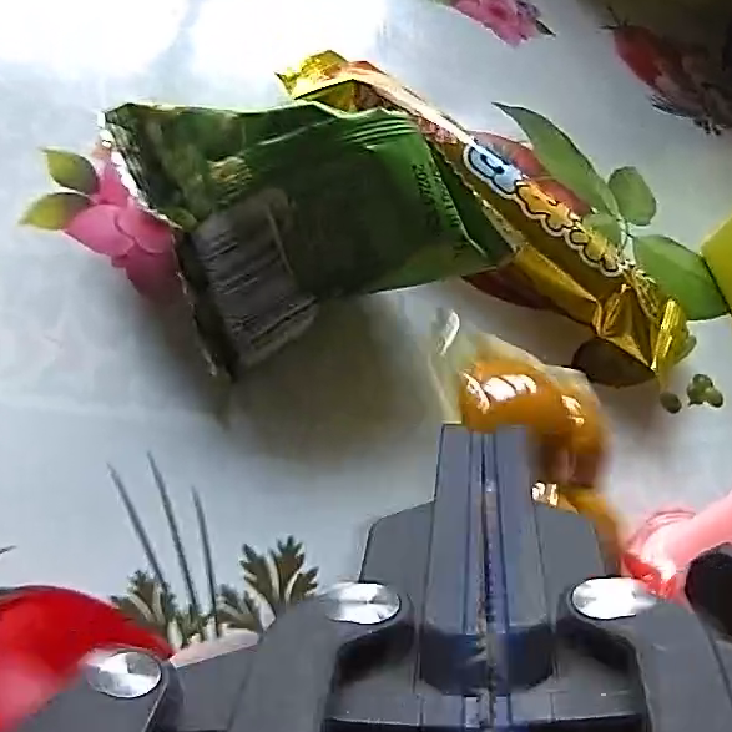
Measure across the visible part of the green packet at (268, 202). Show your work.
True size ≈ 5.9 cm
Endpoints: (177, 241), (424, 137)
Size in pixels = √((424 − 177)² + (241 − 137)²) = 268 px
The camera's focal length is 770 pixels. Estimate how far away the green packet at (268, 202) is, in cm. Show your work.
Distance = focal length × true size / size in pixels = 770 × 5.9 / 268 = 17.0 cm
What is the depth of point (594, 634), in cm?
7.6
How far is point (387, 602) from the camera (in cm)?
8.2
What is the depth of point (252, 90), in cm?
21.1
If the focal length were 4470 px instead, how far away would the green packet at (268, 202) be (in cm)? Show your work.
Distance = focal length × true size / size in pixels = 4470 × 5.9 / 268 = 98.4 cm
